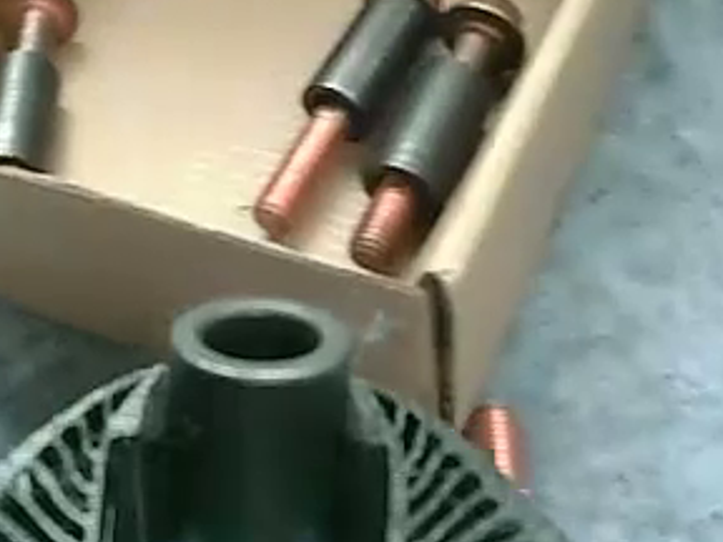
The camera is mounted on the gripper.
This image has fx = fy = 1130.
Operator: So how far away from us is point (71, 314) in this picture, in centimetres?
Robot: about 23.2 centimetres
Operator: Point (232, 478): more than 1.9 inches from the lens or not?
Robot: yes
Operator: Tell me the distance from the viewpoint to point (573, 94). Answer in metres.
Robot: about 0.219 metres
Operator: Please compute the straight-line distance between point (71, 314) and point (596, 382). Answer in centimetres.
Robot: about 10.6 centimetres
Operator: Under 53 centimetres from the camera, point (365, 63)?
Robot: yes
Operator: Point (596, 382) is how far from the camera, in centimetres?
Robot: about 21.9 centimetres
